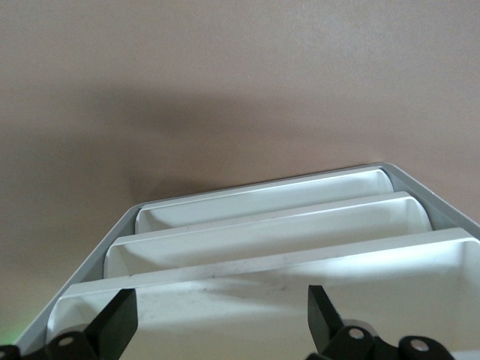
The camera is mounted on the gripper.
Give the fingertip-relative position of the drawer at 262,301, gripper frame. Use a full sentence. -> To land the fingertips on the drawer at 262,301, translate the gripper 22 mm right, 8 mm down and 7 mm forward.
